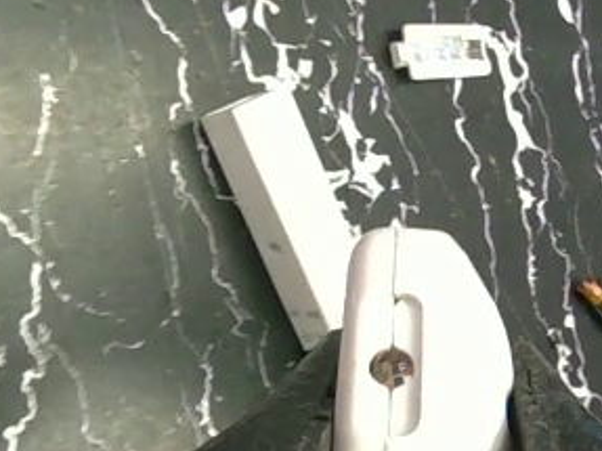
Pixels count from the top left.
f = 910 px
I'd like the distance from the camera to point (145, 328).
=> 33.0 cm
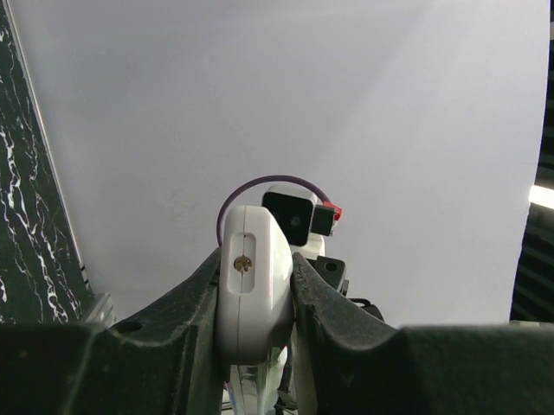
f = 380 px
I'd like the distance from the camera to point (241, 177).
=> 75.2 cm
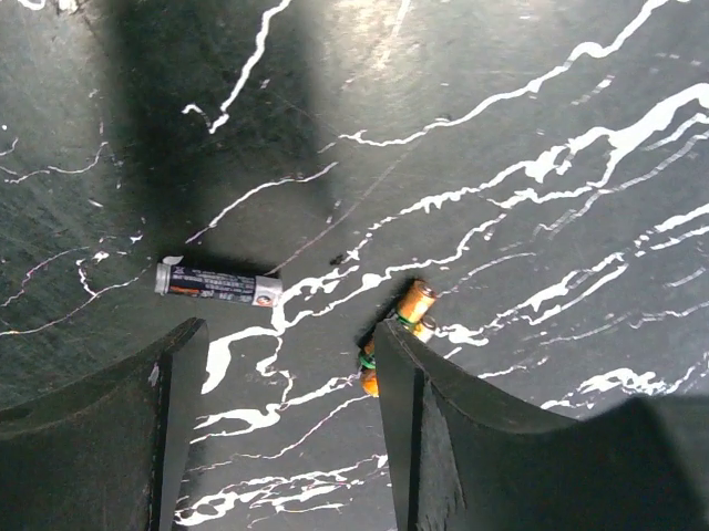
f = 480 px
I'd like the distance from the camera to point (562, 121).
=> 15.5 cm
